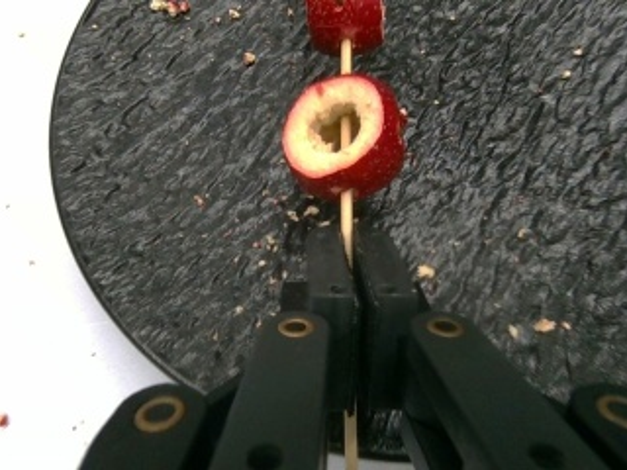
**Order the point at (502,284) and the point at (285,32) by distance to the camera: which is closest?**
The point at (502,284)

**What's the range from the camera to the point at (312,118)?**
96 mm

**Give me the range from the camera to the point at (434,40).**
150 mm

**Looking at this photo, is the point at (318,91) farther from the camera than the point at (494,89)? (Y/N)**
N

